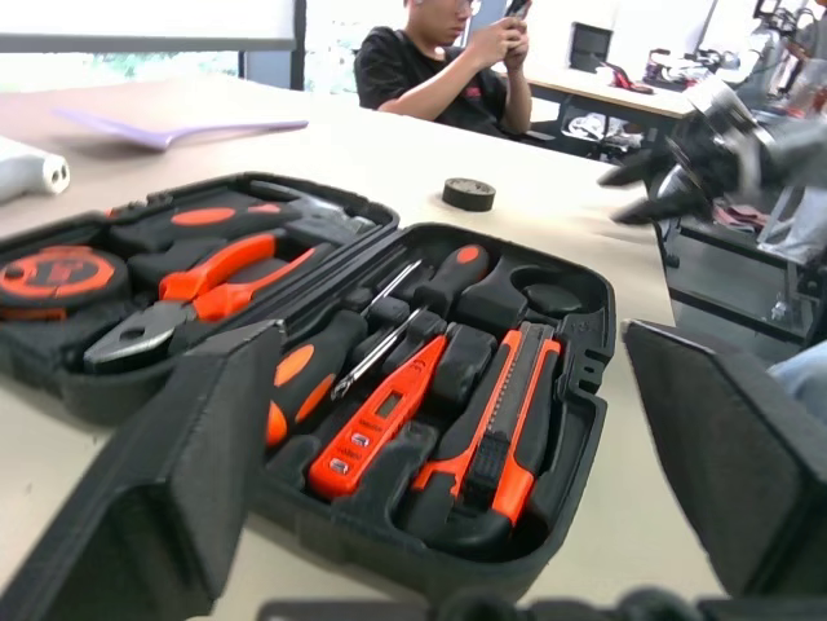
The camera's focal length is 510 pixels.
What's the camera depth reading for the small dark tape roll seen at (469, 194)?
Answer:
0.470 m
The small dark tape roll seen at (469, 194): how wide?
Answer:
0.046 m
